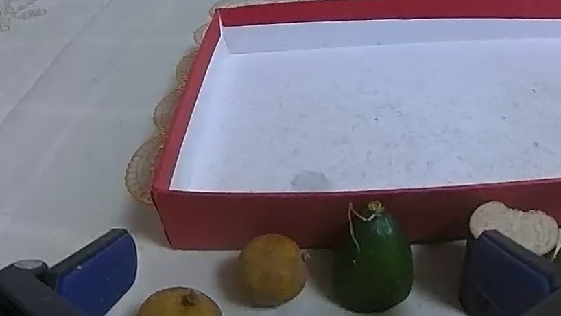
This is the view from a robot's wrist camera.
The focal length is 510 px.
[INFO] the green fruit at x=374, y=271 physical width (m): 0.027
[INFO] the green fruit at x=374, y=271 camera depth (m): 0.170
